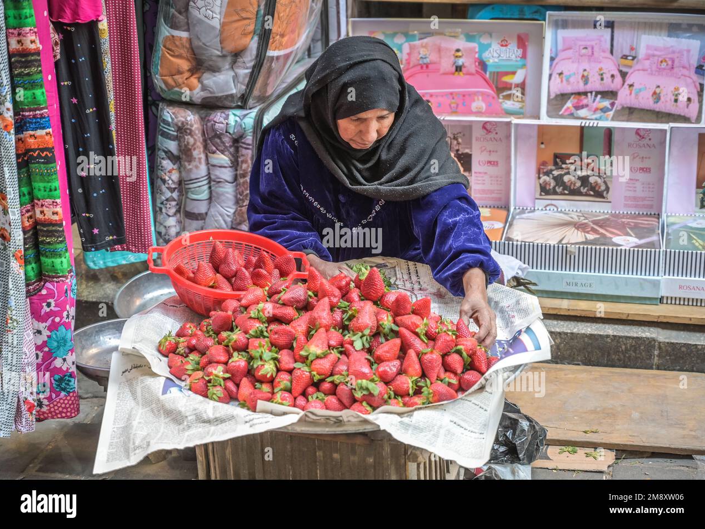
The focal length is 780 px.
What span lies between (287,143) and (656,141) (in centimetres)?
201

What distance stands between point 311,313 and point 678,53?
8.12 feet

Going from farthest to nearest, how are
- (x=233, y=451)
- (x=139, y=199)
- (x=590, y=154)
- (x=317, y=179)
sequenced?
(x=590, y=154)
(x=139, y=199)
(x=317, y=179)
(x=233, y=451)

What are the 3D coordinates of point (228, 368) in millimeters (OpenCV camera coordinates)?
(-304, 255, 1908)

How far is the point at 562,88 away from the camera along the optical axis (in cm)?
371

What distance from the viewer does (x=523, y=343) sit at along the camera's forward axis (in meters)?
2.07

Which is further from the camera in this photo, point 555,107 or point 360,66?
point 555,107

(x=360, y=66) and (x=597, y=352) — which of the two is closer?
(x=360, y=66)

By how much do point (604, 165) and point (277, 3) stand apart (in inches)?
69.2

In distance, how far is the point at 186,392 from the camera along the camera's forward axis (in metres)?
1.91

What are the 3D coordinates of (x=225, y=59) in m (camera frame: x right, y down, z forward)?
(-0.56, -0.90, 3.43)

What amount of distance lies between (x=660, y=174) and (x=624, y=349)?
2.87 feet

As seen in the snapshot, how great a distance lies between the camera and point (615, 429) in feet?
10.5

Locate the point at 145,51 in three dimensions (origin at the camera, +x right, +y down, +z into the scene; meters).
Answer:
(-0.95, -0.98, 3.58)

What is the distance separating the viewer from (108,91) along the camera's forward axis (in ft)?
9.50

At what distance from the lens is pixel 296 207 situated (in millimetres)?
2711

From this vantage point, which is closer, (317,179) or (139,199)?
(317,179)

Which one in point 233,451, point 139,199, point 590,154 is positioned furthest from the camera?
point 590,154

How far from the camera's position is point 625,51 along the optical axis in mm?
3618

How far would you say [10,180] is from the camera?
2.39 meters

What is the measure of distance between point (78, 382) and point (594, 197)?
107 inches

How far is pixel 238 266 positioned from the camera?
2316 millimetres
